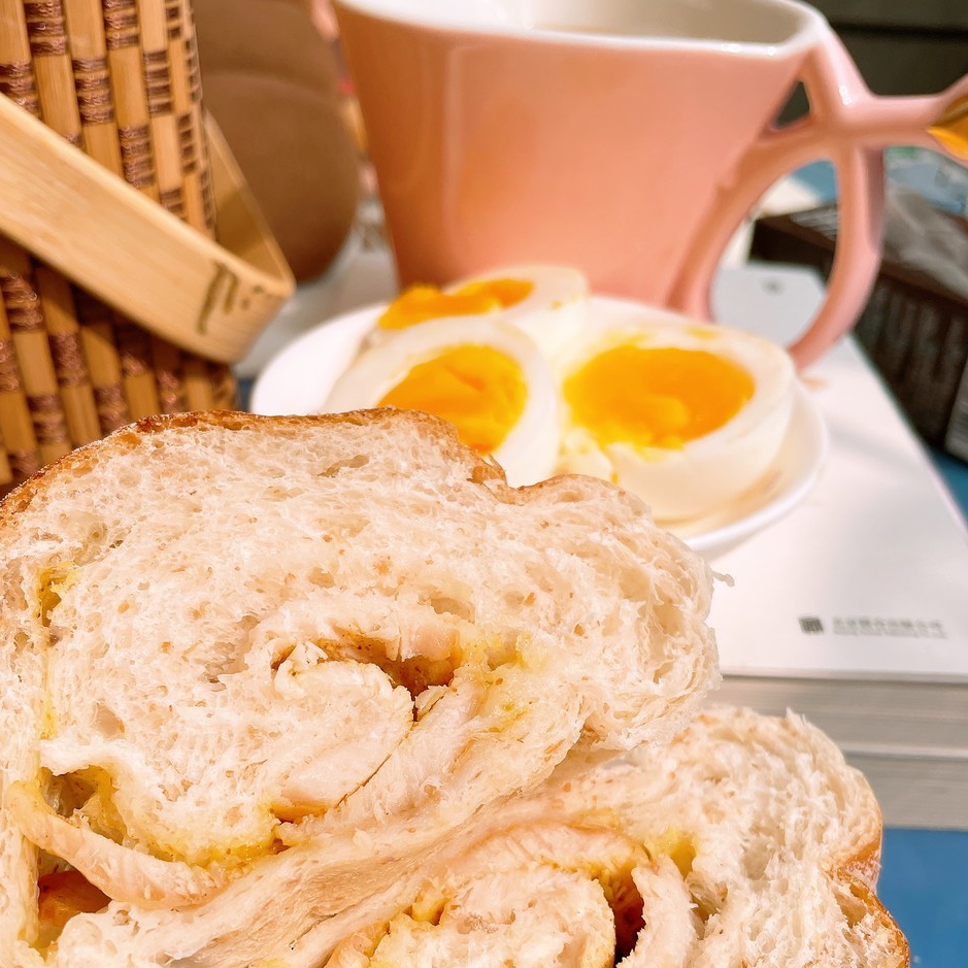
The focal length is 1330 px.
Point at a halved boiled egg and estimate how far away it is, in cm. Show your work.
Location: (674, 409)
Endpoints: (559, 391), (787, 424)
Size in the image = √((787 − 559)² + (424 − 391)²) = 230 px
True size ≈ 4.4 cm
Distance = focal length × true size ÷ size in the image = 1330 × 4.4 ÷ 230 = 25.4 cm
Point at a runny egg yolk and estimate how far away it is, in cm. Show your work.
Location: (655, 394)
Endpoints: (566, 400), (753, 390)
Size in the image = √((753 − 566)² + (400 − 390)²) = 187 px
True size ≈ 3.6 cm
Distance = focal length × true size ÷ size in the image = 1330 × 3.6 ÷ 187 = 25.6 cm
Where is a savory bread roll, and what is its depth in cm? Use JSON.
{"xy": [282, 683], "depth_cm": 18.2}
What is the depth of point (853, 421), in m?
0.311
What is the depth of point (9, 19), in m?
0.205
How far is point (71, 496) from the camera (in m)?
0.183
